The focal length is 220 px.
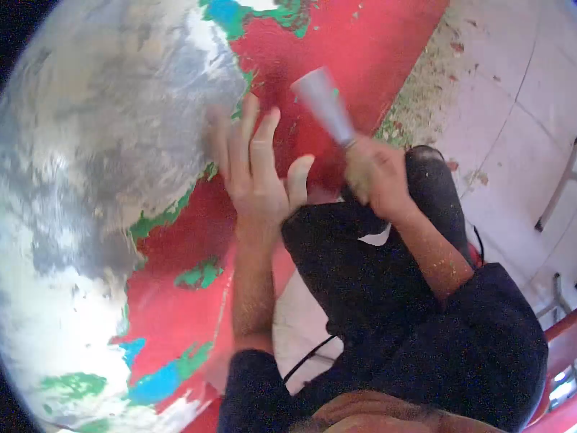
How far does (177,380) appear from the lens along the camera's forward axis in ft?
1.955

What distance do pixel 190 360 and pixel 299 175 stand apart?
2.649 feet

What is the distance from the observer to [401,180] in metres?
0.257

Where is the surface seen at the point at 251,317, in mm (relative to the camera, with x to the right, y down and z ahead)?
(-63, 157, 322)

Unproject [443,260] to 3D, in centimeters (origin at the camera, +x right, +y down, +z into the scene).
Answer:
(24.0, 6.8, 27.9)

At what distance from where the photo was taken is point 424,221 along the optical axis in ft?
0.897

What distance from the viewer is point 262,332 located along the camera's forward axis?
0.324 m

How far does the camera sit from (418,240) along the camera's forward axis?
0.944ft

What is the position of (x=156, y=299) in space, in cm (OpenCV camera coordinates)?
(-25.5, 15.0, 34.6)

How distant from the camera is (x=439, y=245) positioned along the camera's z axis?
0.908ft

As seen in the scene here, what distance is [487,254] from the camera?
2.224ft

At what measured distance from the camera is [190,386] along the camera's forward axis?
96.3 centimetres

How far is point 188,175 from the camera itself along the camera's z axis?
0.834ft
